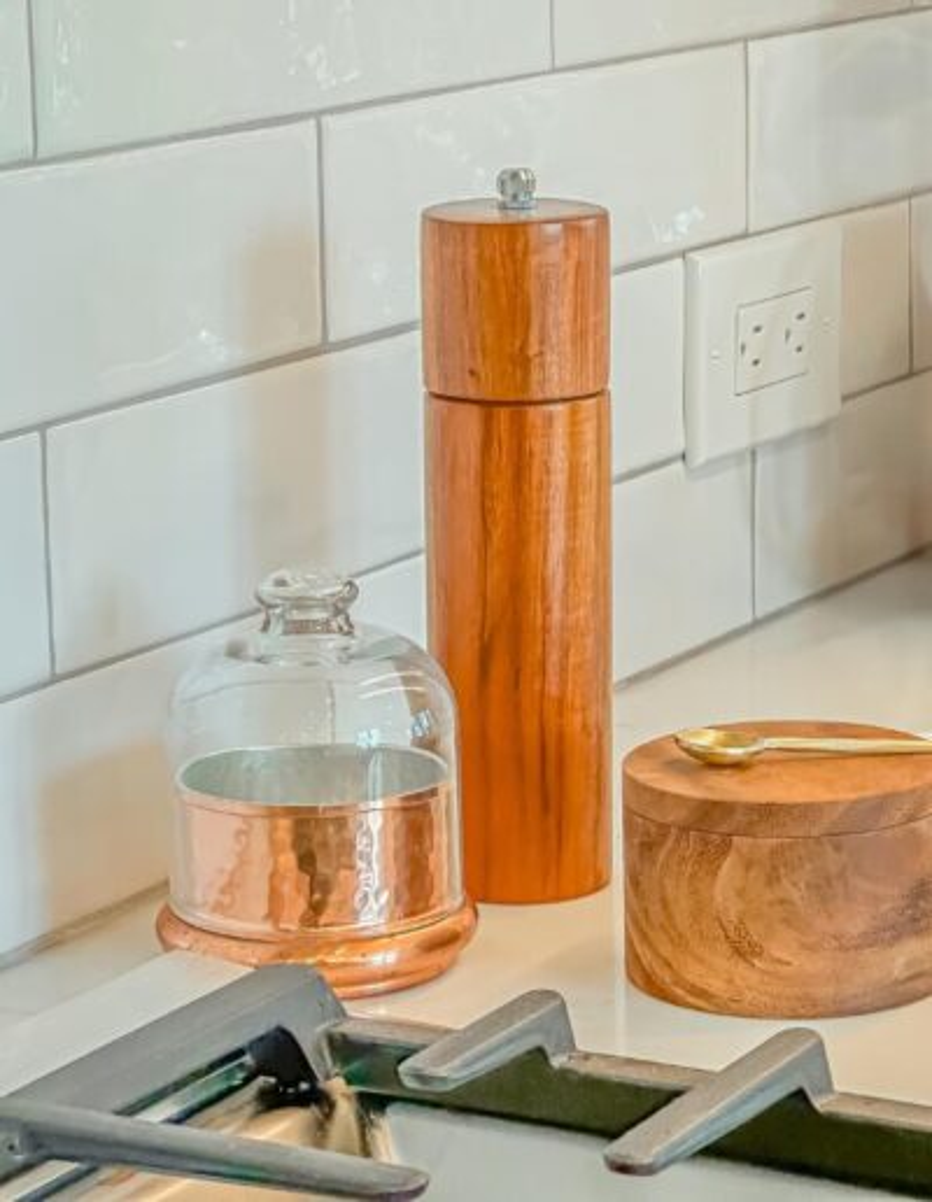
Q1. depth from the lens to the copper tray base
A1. ~1.16 m

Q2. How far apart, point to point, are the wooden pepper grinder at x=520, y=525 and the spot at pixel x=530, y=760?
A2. ~0.07 m

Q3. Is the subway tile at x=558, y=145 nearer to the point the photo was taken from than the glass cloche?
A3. No

